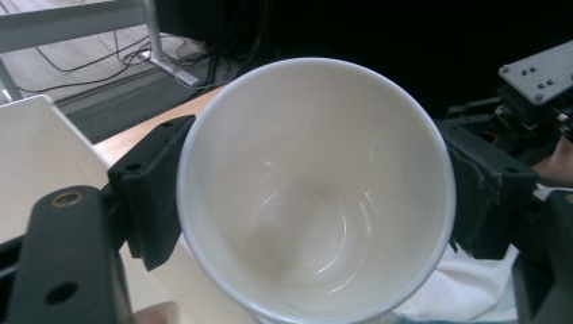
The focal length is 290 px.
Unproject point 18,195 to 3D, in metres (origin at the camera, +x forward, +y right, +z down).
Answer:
(0.259, -0.239, 0.030)

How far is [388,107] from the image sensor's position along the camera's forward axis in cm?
9.6

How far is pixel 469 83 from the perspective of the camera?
40.66 inches

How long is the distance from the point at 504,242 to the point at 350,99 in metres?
0.06

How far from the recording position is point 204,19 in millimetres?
1741

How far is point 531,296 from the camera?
0.212 ft

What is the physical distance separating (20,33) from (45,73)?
334mm

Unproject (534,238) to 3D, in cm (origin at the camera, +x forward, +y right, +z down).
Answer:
(6.7, 5.7, 1.8)

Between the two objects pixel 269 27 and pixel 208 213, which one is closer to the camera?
pixel 208 213

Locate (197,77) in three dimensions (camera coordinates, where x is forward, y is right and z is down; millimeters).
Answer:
(1771, -529, -509)

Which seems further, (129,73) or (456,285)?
(129,73)

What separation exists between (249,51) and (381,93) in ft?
5.82

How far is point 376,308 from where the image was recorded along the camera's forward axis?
0.247 ft

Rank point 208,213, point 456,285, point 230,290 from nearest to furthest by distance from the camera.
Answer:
point 230,290
point 208,213
point 456,285

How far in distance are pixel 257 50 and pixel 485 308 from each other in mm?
1509

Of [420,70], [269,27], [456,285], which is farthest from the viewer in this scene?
[269,27]

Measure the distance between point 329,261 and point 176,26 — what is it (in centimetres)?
210.7

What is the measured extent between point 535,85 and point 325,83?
269 millimetres

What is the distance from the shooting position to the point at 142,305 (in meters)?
0.27

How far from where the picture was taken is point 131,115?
1.48 m

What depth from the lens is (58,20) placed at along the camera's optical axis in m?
1.38

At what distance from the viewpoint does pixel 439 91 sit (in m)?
1.11

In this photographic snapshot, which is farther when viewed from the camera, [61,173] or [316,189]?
[61,173]
